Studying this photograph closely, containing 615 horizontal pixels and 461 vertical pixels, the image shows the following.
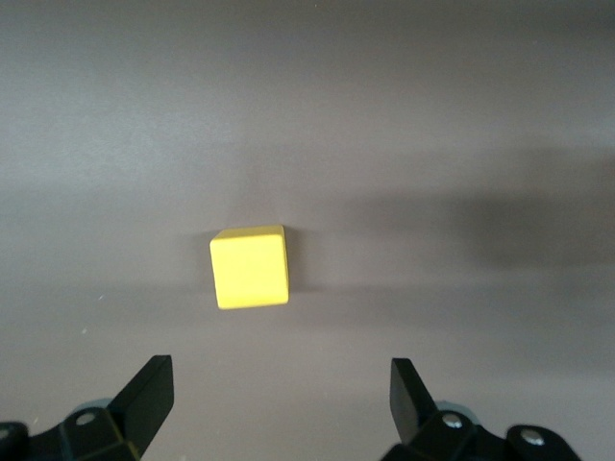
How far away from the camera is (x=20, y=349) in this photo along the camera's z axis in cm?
31.6

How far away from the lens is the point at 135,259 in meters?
0.31

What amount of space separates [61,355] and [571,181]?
45.6cm

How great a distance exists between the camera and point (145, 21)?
0.28 metres

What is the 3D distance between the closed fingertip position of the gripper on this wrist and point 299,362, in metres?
0.17

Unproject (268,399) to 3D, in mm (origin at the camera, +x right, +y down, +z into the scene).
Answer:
(-37, 149, 329)

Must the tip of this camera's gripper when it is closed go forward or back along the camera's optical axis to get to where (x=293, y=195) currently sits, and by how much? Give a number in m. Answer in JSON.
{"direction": "forward", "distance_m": 0.137}

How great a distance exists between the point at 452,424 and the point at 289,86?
254mm

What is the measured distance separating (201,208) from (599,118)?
0.33 m

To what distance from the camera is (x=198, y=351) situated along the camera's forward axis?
320 millimetres

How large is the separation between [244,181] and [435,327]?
0.672 ft

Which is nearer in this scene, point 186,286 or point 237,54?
point 237,54

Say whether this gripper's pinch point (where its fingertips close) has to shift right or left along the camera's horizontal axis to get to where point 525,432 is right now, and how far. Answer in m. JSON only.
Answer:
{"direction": "right", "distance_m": 0.068}

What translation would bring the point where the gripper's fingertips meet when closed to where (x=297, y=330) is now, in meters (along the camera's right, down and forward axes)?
(0.000, 0.025, 0.156)

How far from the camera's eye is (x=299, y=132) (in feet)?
0.96

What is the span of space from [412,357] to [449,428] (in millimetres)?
239

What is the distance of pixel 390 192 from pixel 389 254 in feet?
0.17

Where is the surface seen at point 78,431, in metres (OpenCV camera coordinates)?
(-0.063, 0.054, 0.100)

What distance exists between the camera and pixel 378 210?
304mm

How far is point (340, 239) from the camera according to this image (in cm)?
30.8

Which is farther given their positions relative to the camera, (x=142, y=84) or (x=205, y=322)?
(x=205, y=322)

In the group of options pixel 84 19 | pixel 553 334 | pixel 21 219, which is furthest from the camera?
pixel 553 334

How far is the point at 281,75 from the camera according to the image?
286mm

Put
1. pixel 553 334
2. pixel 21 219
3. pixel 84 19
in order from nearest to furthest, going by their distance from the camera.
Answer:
pixel 84 19 → pixel 21 219 → pixel 553 334

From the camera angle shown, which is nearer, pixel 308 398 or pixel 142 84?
pixel 142 84

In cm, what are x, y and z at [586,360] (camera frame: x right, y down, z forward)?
(24.9, 11.6, 33.1)

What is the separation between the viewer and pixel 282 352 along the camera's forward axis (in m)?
0.32
